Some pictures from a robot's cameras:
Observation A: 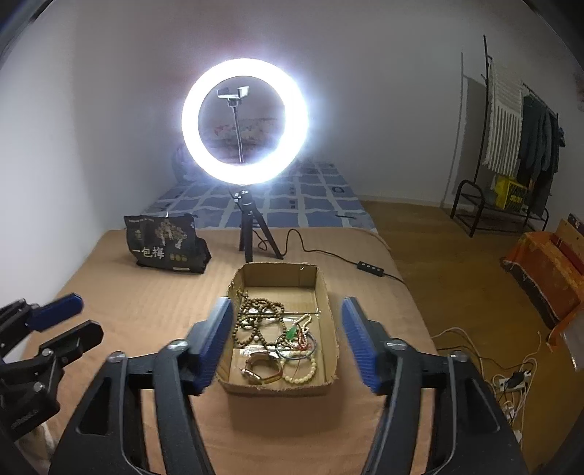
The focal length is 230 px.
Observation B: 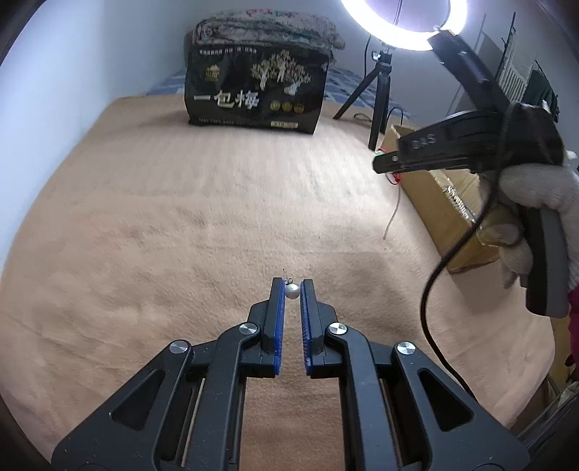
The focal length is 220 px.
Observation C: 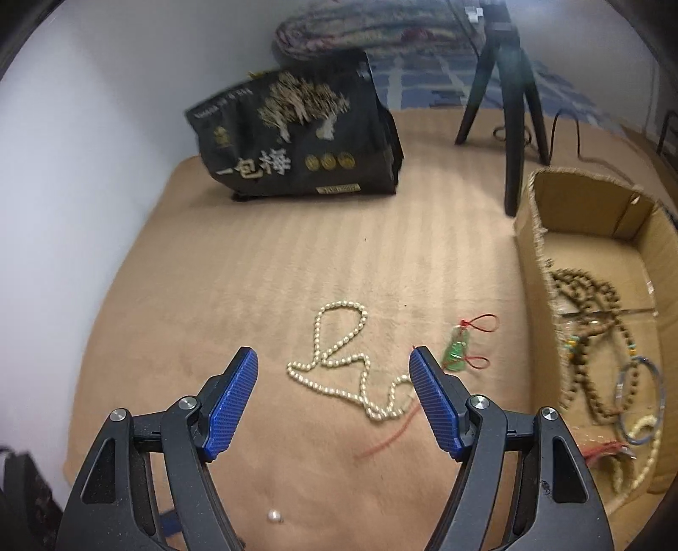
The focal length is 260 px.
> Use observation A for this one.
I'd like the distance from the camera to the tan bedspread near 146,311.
Approximately 16.0 inches.
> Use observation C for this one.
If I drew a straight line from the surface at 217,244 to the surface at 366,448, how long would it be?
I'd say 10.5 inches.
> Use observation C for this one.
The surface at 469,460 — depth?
The camera is 1.9 inches from the surface at 469,460.
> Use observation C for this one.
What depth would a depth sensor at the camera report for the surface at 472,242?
Estimated at 7.5 inches.
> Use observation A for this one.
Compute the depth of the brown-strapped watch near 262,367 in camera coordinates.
Roughly 12.4 inches.
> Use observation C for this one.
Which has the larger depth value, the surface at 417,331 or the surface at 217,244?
The surface at 217,244 is more distant.
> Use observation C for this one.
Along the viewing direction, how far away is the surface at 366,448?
Maybe 5.4 inches.
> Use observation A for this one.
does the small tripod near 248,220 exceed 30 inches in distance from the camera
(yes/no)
No
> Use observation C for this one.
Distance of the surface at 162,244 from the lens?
About 13.6 inches.
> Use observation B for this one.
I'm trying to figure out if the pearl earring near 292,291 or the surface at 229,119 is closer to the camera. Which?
It's the pearl earring near 292,291.
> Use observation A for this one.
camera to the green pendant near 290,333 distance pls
Somewhere near 14.6 inches.
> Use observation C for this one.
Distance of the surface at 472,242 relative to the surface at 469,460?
Best guess: 7.1 inches.
